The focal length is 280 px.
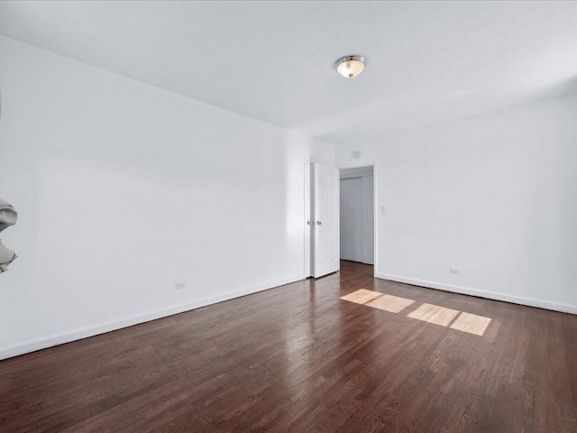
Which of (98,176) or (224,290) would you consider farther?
(224,290)

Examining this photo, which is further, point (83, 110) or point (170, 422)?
point (83, 110)

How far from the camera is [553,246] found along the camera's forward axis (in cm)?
354

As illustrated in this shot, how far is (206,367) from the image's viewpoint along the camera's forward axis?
2268 mm

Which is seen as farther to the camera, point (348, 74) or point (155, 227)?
point (155, 227)

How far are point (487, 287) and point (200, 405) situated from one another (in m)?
4.15

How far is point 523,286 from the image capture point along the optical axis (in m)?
3.76

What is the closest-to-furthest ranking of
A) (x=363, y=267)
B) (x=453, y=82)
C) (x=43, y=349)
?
(x=43, y=349), (x=453, y=82), (x=363, y=267)

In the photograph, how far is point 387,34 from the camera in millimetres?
2240

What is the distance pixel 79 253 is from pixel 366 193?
576cm

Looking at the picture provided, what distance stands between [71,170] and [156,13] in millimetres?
1685

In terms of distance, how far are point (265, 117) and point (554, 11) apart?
10.5ft

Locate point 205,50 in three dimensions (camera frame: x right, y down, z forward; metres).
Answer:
(-0.75, -1.49, 2.49)

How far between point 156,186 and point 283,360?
2.37 m

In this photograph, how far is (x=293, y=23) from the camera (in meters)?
2.12

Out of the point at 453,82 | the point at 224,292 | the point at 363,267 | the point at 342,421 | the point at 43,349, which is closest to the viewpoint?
the point at 342,421

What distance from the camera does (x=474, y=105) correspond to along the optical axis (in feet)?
12.1

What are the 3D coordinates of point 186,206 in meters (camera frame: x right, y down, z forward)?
(-1.30, -0.13, 3.53)

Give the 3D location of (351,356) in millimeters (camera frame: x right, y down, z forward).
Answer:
(544, 1217, 2408)

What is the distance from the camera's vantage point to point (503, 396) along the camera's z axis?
1.90m

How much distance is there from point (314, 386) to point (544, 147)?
410 cm

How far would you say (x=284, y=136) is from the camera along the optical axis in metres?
4.82

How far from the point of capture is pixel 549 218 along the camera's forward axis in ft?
11.7
